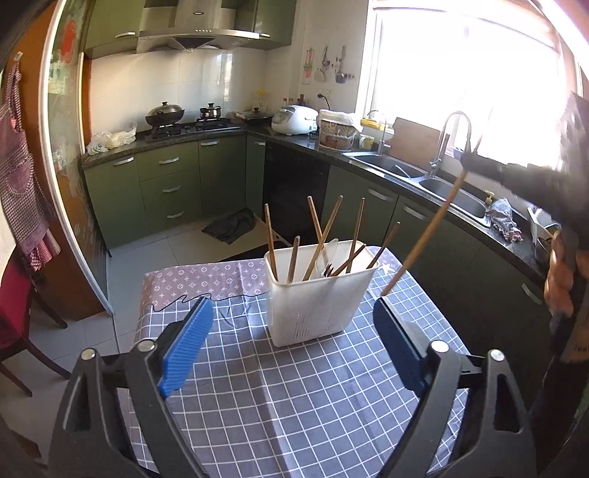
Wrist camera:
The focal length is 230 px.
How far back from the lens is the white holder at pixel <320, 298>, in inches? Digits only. 10.9
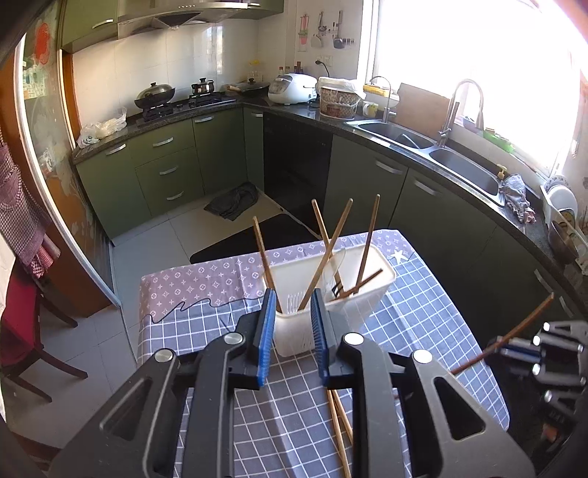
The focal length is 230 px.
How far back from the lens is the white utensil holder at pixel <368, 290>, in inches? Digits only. 8.7
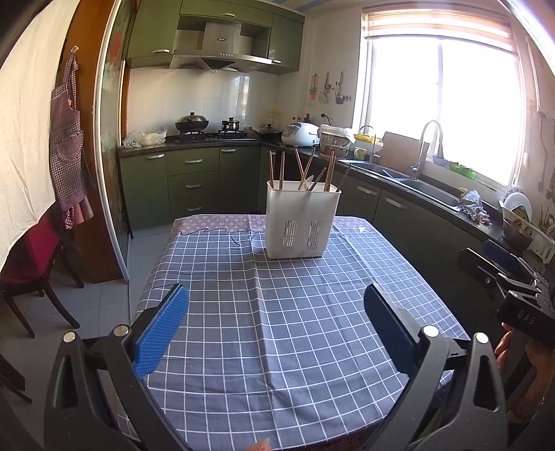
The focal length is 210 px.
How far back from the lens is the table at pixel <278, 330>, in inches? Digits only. 11.7
